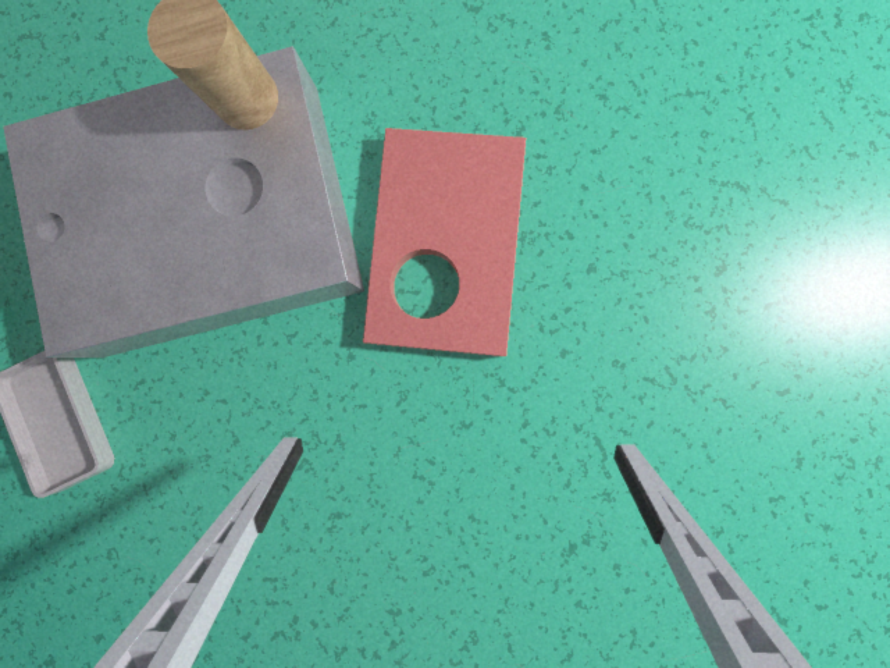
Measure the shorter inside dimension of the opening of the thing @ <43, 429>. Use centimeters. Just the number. 5
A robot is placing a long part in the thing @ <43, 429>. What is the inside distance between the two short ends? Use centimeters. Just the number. 9
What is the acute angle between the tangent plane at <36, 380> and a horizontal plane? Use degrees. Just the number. 0
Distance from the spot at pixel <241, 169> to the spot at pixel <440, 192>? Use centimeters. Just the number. 13
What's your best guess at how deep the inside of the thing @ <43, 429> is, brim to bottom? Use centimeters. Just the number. 1
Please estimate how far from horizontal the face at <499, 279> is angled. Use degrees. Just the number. 0
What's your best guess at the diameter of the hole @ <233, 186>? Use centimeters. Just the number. 4
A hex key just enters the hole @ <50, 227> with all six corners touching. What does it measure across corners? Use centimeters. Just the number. 2
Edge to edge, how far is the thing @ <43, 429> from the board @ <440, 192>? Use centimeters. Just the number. 20
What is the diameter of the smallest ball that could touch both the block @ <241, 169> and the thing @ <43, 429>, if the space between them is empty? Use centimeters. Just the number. 2
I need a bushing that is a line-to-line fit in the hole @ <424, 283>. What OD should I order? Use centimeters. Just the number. 5
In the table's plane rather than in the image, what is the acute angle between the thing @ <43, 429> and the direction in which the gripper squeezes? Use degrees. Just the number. 64
